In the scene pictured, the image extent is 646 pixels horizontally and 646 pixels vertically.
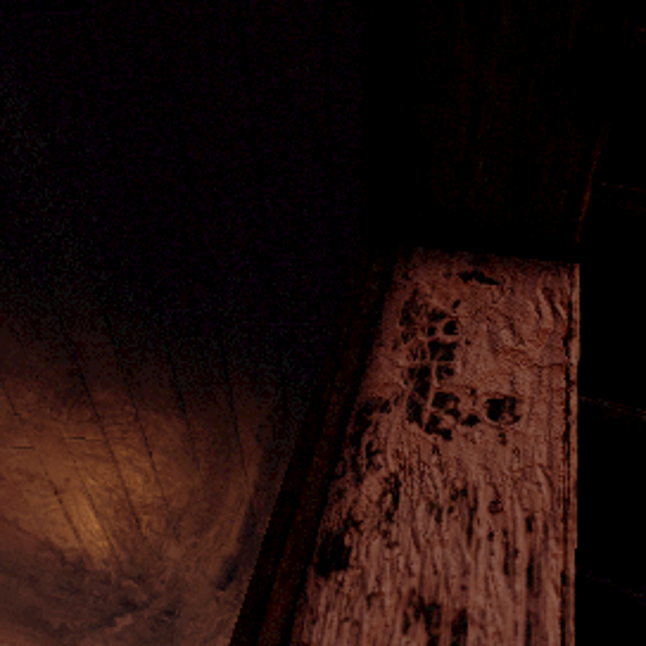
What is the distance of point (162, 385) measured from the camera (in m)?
4.48

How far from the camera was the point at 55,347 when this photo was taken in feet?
14.7

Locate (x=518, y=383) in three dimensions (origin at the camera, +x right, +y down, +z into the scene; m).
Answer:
(0.24, 0.08, 0.95)

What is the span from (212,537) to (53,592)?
2.56m

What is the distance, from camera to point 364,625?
2.40 ft

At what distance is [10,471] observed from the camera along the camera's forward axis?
224 inches

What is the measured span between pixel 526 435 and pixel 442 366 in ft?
0.46

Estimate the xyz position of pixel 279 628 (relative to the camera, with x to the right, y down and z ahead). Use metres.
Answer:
(-0.04, 0.29, 0.72)

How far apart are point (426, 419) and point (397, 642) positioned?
0.28 meters

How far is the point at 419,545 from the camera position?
79cm

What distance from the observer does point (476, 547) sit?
2.59 ft

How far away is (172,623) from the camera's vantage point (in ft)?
22.8

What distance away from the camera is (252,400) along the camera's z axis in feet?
14.3

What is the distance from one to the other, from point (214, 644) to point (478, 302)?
683 centimetres

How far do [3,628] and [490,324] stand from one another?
861cm

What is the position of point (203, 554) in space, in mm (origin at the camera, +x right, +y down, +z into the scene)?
(-937, 1820, 5834)

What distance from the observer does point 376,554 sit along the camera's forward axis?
31.0 inches
